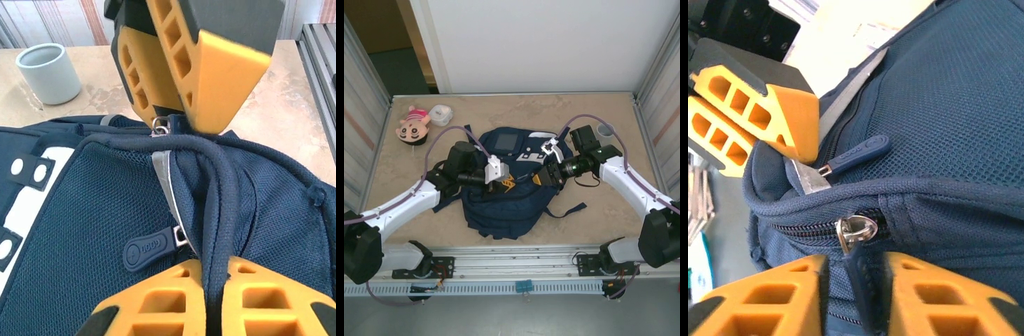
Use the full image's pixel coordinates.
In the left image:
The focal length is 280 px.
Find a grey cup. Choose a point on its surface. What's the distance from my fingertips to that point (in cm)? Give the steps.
Where the fingertips would meet: at (215, 274), depth ~ 9.3 cm
Grey cup: at (48, 71), depth ~ 42.6 cm
Forward = object depth - fingertip depth = 42.6 - 9.3 = 33.3 cm
Right of the fingertips ~ -25.0 cm
Down from the fingertips ~ -18.8 cm
Distance = sqrt(forward**2 + right**2 + down**2) = sqrt(33.3**2 + (-25.0)**2 + (-18.8)**2) = 45.7 cm
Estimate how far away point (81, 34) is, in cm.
66.3
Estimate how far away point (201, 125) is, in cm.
10.5
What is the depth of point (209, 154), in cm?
9.2
